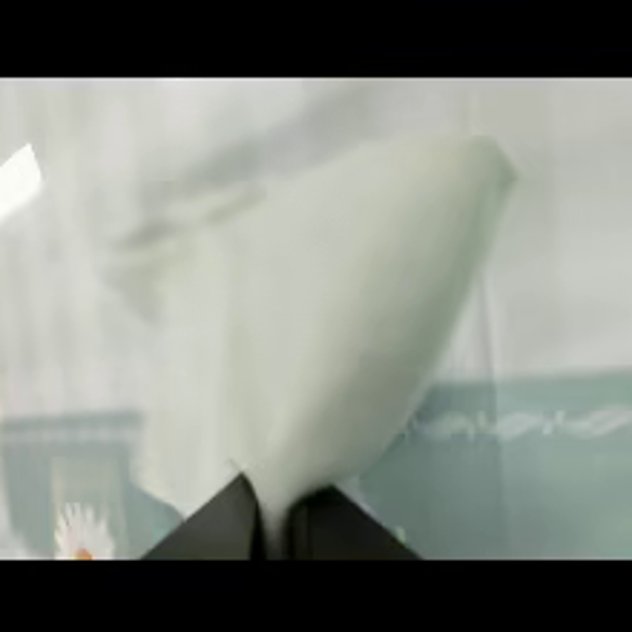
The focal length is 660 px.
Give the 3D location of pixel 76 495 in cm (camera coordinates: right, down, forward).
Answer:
(-20.1, 15.0, 53.2)

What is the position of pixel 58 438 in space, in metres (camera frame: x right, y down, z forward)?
(-0.221, 0.105, 0.549)

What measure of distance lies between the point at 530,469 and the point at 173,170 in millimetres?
268

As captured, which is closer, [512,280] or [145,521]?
[512,280]

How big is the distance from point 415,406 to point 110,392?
27.0cm

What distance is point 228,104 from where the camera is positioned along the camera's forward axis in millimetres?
365

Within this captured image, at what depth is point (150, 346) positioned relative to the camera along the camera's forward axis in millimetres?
443

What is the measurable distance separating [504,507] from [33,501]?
0.471 meters

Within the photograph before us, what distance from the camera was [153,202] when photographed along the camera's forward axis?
16.78 inches

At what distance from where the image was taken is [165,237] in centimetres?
42.2

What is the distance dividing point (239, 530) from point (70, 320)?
0.424 m

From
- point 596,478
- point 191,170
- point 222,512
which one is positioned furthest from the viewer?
point 191,170

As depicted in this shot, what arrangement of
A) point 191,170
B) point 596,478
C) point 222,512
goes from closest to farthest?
1. point 222,512
2. point 596,478
3. point 191,170

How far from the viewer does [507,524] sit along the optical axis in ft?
0.923

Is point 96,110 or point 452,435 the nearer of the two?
point 452,435

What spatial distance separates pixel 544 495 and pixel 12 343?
1.673ft

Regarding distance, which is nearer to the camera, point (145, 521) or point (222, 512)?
point (222, 512)

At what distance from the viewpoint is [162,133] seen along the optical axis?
0.409m

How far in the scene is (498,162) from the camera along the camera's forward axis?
0.266 m

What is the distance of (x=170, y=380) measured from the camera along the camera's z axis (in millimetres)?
427

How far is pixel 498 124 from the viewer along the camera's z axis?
0.864 feet

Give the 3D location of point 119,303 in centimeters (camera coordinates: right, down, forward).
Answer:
(-14.2, -1.0, 46.7)
